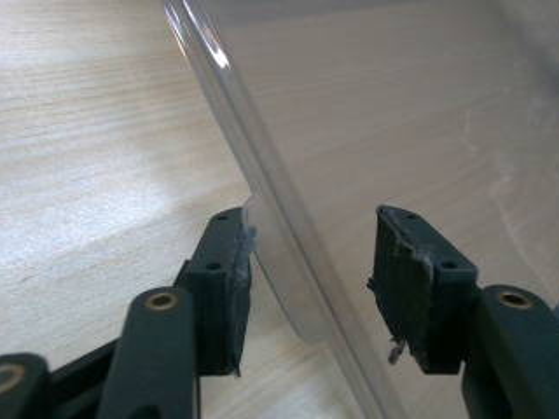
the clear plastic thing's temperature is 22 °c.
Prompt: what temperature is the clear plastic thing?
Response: it's at 22 °c.

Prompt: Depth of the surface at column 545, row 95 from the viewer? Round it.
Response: Its depth is about 28 cm.

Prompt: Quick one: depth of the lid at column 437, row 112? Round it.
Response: Estimated at 20 cm.

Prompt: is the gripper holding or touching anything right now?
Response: it doesn't look like it's gripping anything, though its left finger is right by a clear plastic tab and may be touching it.

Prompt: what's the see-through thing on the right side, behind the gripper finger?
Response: a clear plastic lid or container

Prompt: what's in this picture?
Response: two dark gripper fingers are open around the edge of a clear plastic object on a light wood-grain surface.

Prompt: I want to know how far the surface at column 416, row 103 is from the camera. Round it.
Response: Approximately 20 cm.

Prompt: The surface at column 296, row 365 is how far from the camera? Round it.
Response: Around 11 cm.

